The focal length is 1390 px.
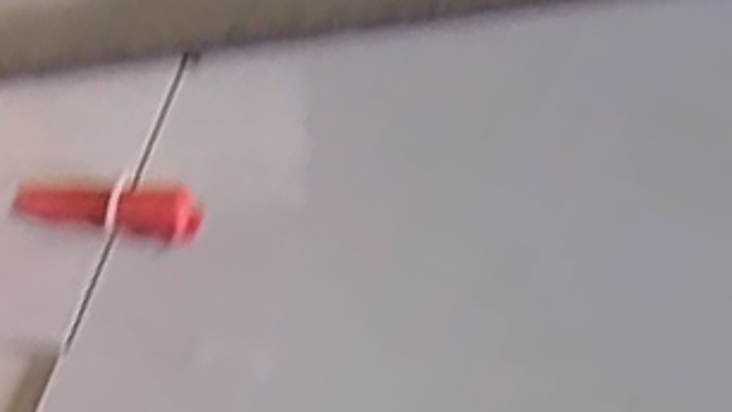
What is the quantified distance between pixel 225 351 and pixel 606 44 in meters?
0.300

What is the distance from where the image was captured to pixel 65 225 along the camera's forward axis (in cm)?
63.2

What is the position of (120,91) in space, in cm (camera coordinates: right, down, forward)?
(-12.6, -5.9, 70.4)

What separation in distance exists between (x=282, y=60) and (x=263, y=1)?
35 mm

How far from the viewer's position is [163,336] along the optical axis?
636mm

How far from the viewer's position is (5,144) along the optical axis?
0.673 m

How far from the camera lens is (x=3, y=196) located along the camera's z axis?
0.649 m

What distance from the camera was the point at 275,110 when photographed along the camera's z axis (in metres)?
0.741

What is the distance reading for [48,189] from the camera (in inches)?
25.61

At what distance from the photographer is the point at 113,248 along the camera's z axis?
636mm

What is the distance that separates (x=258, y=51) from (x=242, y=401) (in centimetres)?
22.2

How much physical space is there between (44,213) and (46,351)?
3.51 inches

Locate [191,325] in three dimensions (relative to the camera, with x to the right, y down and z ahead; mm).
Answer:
(-79, 54, 635)

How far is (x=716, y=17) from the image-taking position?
0.872 meters

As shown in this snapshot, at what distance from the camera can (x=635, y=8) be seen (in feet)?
2.680

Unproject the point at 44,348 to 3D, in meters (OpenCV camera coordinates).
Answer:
(-0.133, 0.059, 0.575)
